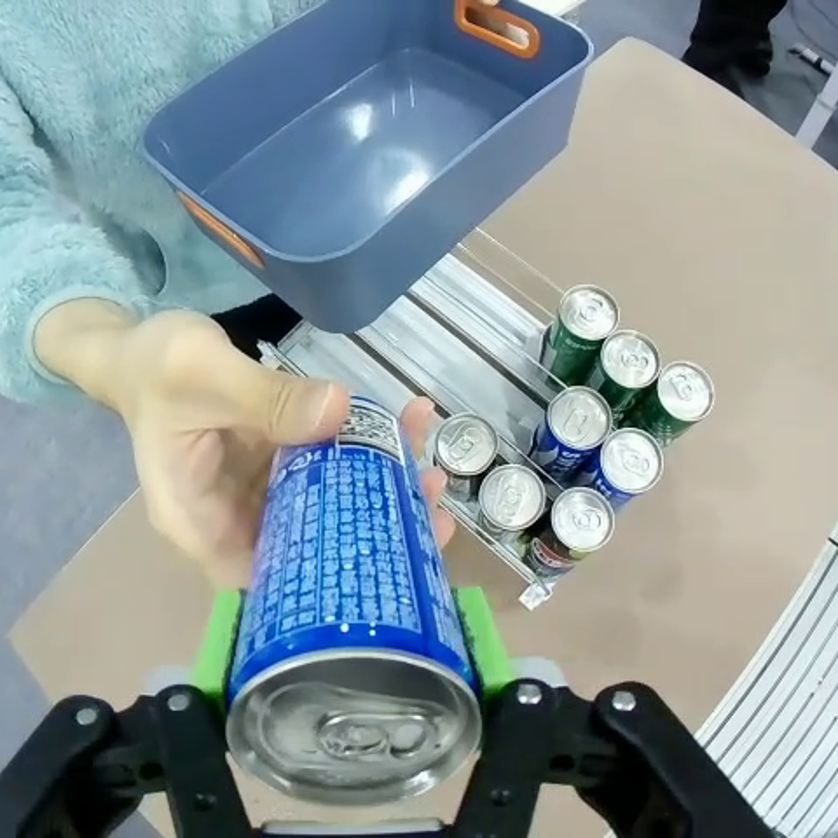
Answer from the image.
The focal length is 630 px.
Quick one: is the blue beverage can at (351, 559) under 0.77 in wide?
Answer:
No
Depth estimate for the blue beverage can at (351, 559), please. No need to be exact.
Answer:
~0.12 m
